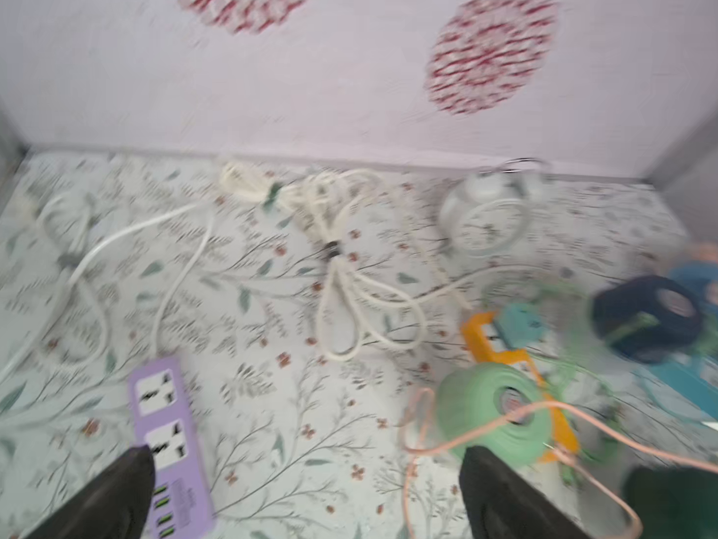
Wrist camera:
**Question:** does the gripper need to shift right to line up with the purple power strip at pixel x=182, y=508
Reply YES or NO.
**Answer:** NO.

**Question:** up or down in the picture so the gripper points at the purple power strip
**Answer:** Direction: down.

**Question:** Estimate the distance between the camera and the purple power strip. (in meters)
**Answer:** Its depth is about 0.28 m.

